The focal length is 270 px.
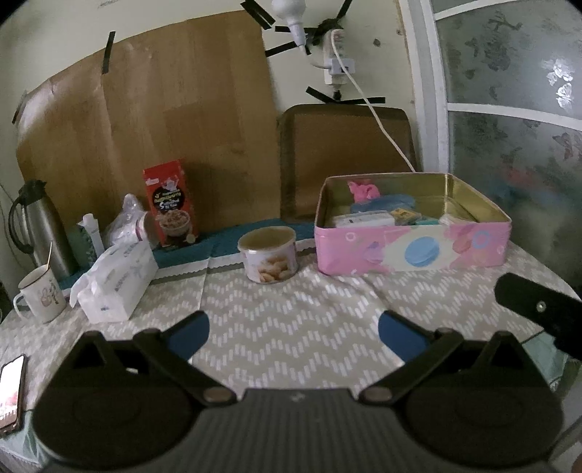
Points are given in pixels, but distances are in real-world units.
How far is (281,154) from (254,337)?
1.475 ft

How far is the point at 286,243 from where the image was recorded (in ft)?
1.150

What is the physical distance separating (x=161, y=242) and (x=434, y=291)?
1.649 ft

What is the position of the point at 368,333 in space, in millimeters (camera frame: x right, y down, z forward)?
(73, 87, 259)

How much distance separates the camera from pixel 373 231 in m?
0.321

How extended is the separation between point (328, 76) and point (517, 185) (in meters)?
0.485

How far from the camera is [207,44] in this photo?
454 millimetres

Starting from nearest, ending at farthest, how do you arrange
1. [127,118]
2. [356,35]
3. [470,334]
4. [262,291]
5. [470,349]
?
[470,349] < [470,334] < [262,291] < [127,118] < [356,35]

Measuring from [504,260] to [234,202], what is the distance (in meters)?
0.566

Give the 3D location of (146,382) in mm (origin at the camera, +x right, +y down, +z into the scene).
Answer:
(-38, 35, 55)

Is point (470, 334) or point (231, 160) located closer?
point (470, 334)

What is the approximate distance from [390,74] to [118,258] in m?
0.737

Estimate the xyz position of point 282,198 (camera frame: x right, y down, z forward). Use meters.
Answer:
(-0.033, -0.118, 0.643)

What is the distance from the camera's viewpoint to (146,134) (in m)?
0.511

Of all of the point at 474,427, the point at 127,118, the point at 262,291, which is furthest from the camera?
the point at 127,118

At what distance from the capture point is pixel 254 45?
1.581 feet

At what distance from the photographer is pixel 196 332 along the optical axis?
10.7 centimetres

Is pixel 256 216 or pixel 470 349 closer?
pixel 470 349

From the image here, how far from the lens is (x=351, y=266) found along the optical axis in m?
0.346

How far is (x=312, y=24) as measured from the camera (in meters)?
0.482

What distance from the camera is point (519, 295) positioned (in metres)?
0.098

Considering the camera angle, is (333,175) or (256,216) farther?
(256,216)

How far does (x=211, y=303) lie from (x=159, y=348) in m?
0.273
